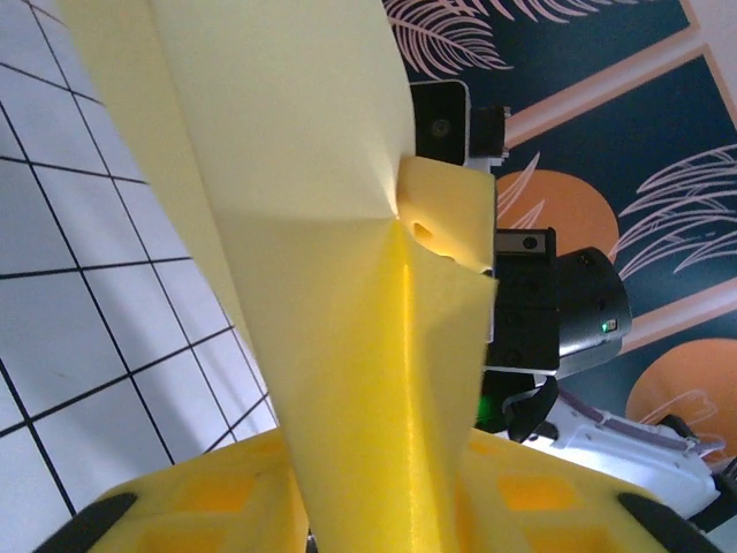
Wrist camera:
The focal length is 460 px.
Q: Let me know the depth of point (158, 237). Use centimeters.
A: 52.0 cm
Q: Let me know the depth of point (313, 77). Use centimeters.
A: 8.5 cm
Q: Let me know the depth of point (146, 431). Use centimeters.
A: 38.1 cm
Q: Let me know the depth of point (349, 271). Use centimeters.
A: 8.5 cm
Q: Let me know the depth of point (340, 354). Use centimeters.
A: 7.6 cm
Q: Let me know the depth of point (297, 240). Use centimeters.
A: 7.5 cm
